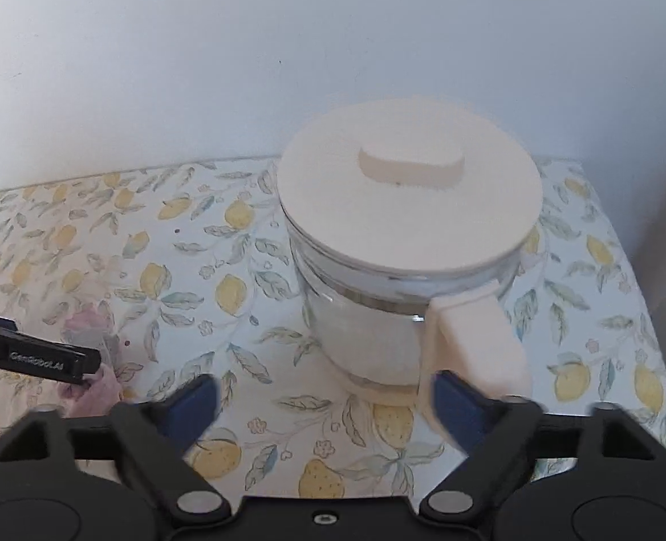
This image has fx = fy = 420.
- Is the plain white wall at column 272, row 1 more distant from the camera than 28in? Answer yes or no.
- no
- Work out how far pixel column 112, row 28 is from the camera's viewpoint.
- 381mm
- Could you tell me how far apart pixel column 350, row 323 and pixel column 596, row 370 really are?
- 241mm
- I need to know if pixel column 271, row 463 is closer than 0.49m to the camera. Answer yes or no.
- yes
